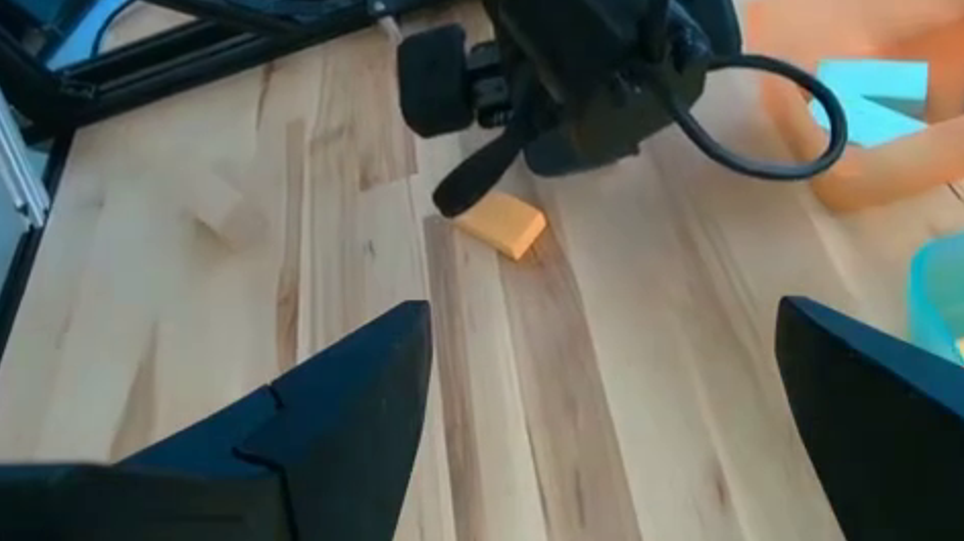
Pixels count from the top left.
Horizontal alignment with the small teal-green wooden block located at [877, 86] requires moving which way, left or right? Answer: right
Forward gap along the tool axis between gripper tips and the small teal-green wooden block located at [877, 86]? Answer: 11.5 inches
